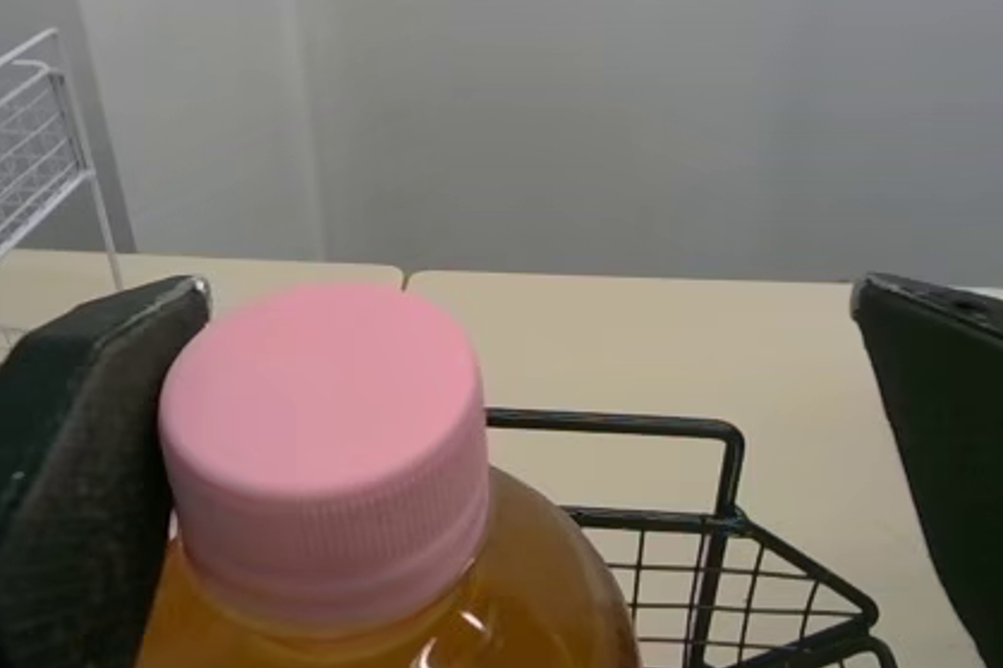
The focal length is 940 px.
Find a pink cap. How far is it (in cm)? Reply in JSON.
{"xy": [324, 434], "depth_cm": 7.4}
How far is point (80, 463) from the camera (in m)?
0.068
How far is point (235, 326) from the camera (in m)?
0.085
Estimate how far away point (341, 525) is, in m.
0.071
